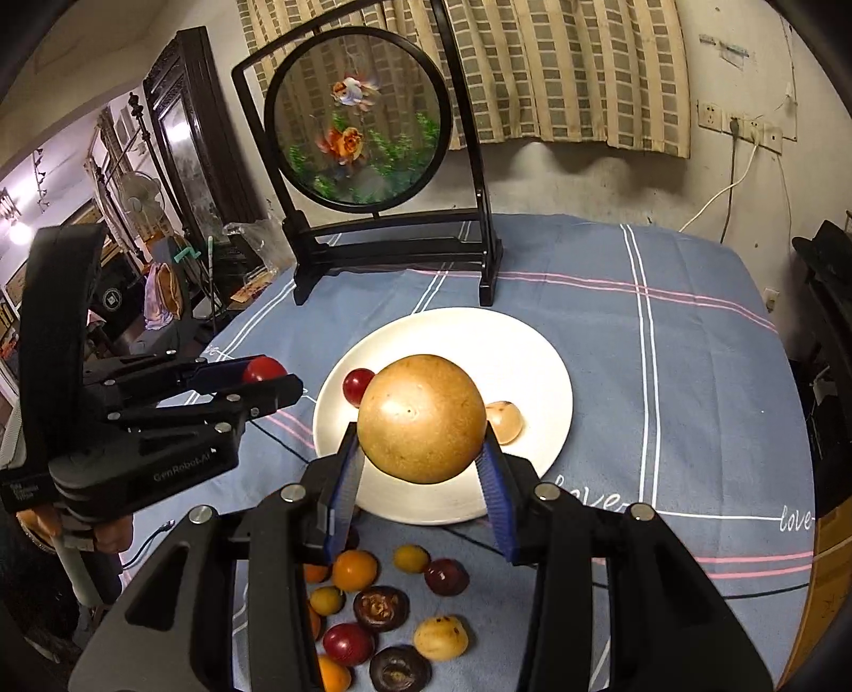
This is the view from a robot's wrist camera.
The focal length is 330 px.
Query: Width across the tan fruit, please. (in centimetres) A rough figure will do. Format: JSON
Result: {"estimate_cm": 4}
